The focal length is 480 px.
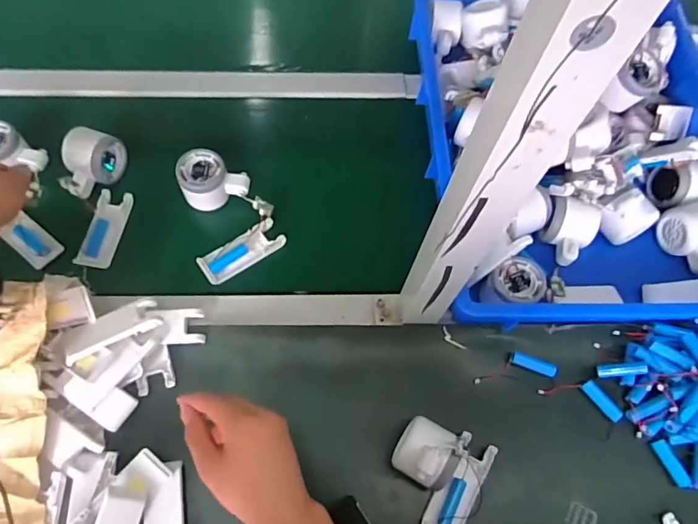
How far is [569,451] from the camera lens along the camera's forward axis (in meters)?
0.513

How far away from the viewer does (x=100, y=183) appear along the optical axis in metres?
0.607

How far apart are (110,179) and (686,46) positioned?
776 mm

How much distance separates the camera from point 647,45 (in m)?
0.696

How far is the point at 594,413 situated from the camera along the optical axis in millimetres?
531

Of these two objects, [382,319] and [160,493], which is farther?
[382,319]

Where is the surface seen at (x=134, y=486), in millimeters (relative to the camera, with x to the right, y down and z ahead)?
(-212, 222, 443)

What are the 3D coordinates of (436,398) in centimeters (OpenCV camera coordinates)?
(9.5, 15.4, 52.4)

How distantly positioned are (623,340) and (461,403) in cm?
21.3

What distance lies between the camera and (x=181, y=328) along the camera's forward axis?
0.523 metres

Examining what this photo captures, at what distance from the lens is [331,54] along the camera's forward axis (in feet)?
3.601

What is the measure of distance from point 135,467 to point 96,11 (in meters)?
0.765

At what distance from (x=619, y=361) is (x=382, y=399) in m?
0.281

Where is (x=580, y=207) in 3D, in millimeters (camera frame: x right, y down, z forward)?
(268, -60, 585)

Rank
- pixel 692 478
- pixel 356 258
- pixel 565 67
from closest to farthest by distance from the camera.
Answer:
pixel 565 67 < pixel 692 478 < pixel 356 258

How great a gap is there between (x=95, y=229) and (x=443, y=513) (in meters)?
0.521

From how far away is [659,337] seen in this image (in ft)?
1.839

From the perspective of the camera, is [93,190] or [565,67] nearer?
[565,67]

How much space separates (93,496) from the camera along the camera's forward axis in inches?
17.39

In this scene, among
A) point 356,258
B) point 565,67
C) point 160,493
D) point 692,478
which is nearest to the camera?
point 565,67

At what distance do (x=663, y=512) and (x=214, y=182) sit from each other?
1.998ft

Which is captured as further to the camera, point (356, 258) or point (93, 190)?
point (356, 258)

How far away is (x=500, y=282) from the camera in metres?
0.533
